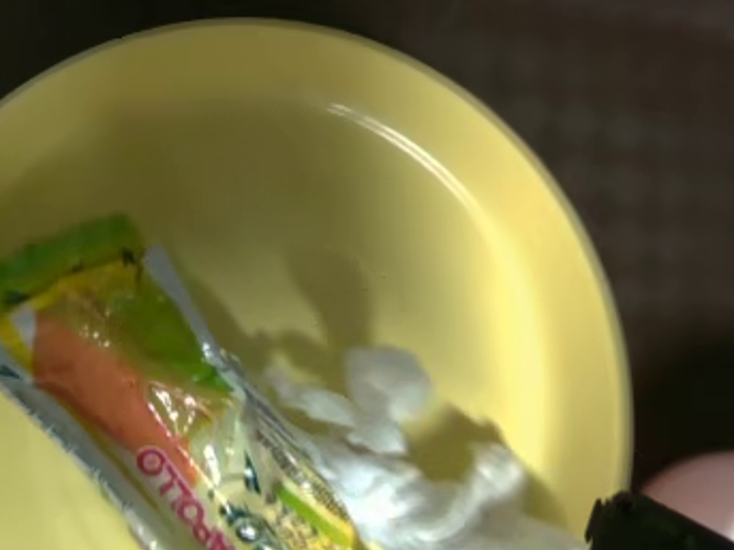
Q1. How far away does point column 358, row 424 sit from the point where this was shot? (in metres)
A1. 0.180 m.

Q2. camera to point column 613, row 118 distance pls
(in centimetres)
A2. 22.9 cm.

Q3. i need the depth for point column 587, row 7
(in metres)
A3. 0.228 m.

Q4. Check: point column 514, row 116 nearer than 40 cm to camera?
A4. Yep.

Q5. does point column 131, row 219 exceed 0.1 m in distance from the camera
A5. Yep.

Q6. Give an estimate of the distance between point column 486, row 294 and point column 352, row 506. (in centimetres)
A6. 7.3 cm.

